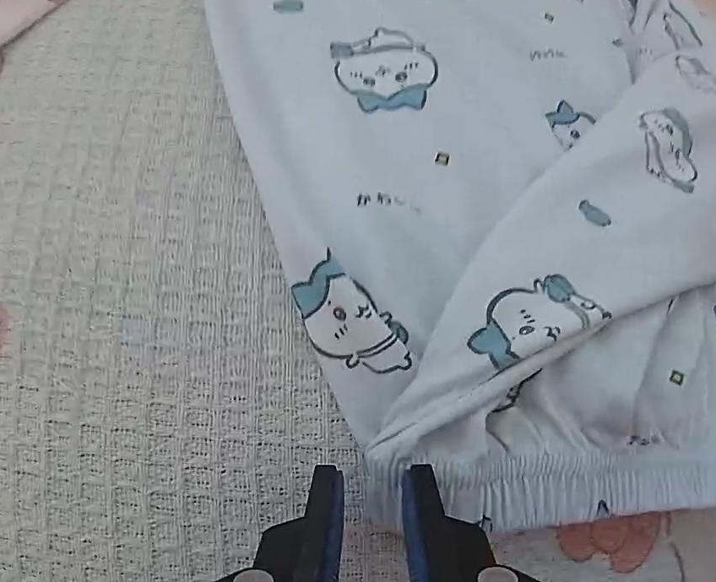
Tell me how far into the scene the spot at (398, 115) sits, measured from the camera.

Roughly 6.8in.

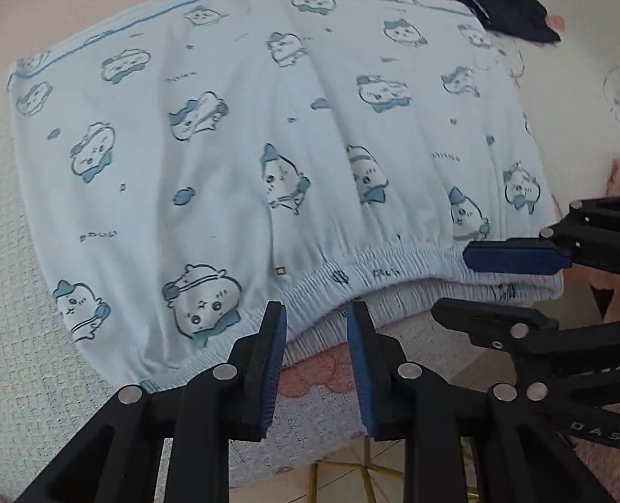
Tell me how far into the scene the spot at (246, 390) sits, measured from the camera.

Roughly 2.9in.

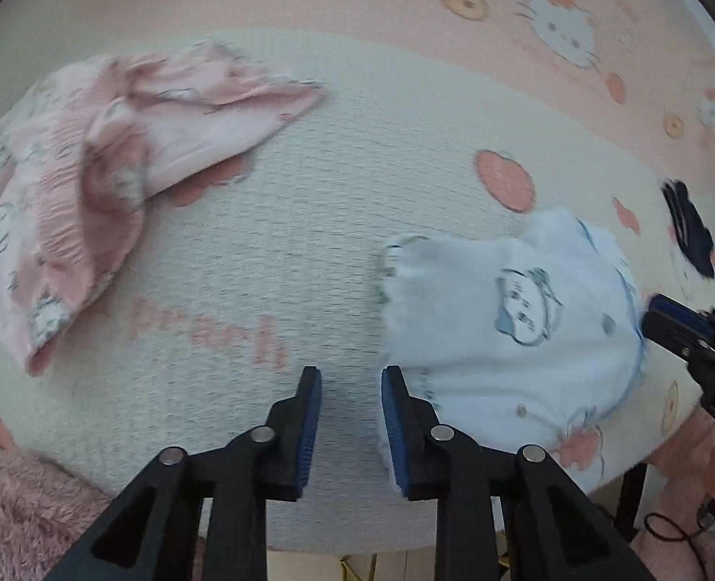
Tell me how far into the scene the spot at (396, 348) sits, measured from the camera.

Roughly 5.5in.

